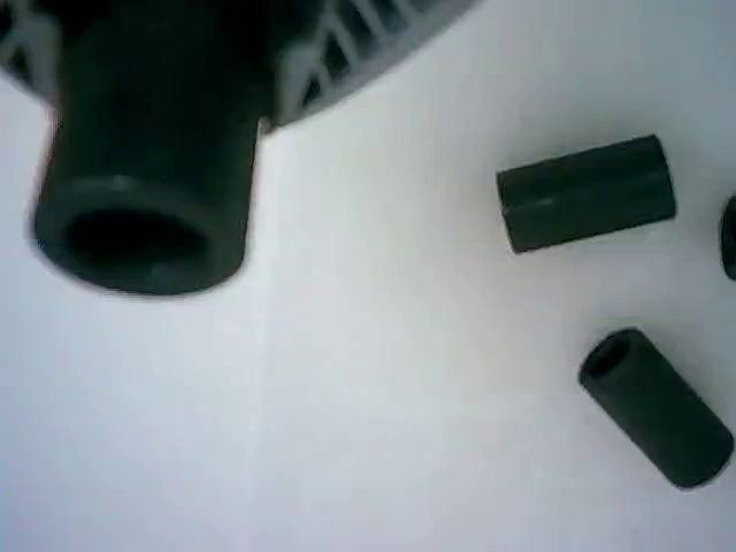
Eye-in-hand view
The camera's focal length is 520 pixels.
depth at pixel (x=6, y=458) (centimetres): 22
